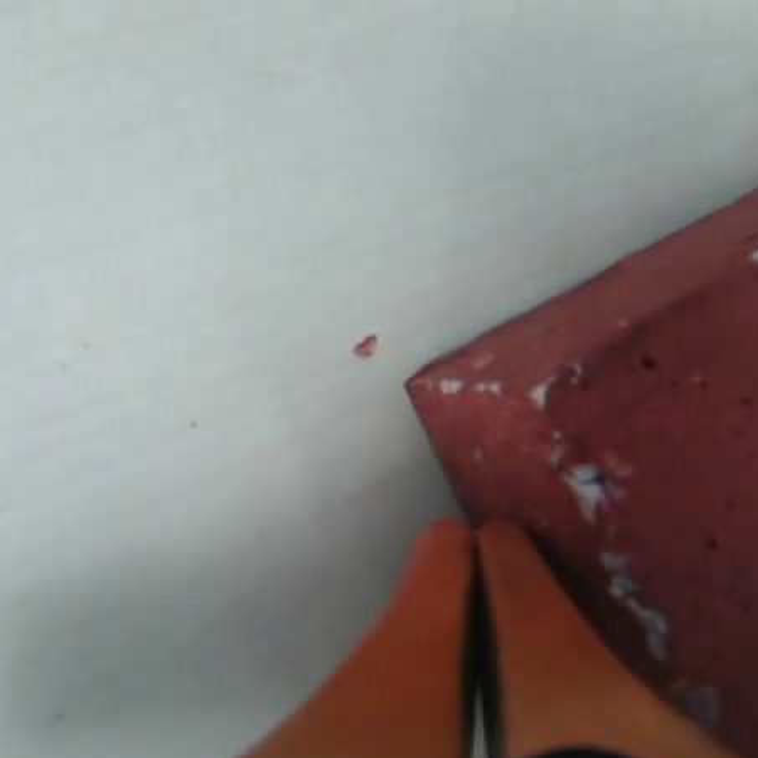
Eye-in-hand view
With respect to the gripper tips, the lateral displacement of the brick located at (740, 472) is 1.3 in right.
